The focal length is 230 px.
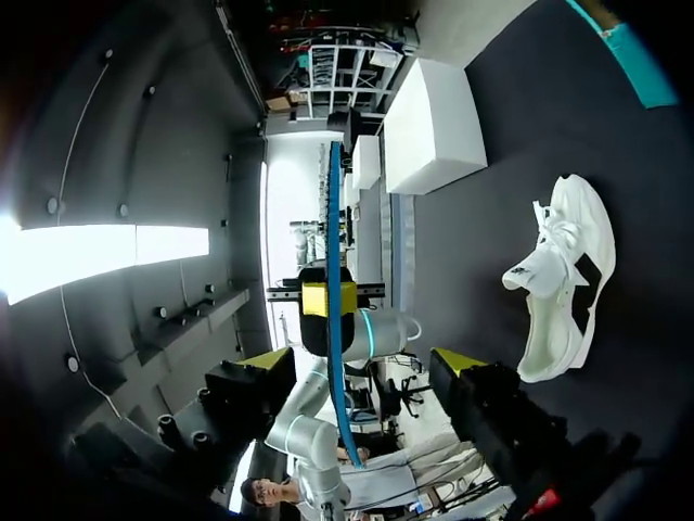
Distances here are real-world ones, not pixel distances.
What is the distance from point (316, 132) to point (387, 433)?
252.59 inches

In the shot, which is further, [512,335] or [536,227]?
[512,335]

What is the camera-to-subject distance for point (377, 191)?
4.983ft

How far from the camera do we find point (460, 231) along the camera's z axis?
58.0 centimetres

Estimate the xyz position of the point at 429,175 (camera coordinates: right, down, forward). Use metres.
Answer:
(0.169, -0.233, 0.529)

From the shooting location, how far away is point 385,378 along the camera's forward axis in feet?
14.665

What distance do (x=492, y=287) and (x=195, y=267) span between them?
4.025 meters

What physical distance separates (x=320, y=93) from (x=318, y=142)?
1.103 metres

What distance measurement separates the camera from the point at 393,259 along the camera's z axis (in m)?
1.296

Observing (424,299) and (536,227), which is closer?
(536,227)

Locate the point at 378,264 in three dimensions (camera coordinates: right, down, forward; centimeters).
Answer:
(10.9, -2.0, 158.8)

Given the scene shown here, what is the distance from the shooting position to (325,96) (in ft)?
11.833

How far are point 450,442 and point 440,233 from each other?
1208mm

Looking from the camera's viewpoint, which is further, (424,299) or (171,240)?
(171,240)

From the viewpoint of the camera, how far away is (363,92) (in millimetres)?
3590

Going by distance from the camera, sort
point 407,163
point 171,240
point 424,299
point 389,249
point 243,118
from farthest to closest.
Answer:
point 243,118, point 171,240, point 389,249, point 424,299, point 407,163

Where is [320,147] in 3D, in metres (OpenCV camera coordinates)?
(-0.785, -2.195, 3.710)

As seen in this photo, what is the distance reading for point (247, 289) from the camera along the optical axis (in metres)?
4.435

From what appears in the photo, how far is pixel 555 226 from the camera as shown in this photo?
205 millimetres

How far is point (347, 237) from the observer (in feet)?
12.897

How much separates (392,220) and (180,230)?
185.8 cm

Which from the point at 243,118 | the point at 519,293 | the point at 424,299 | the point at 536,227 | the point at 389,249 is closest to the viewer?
the point at 536,227

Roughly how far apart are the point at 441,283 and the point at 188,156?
3948mm
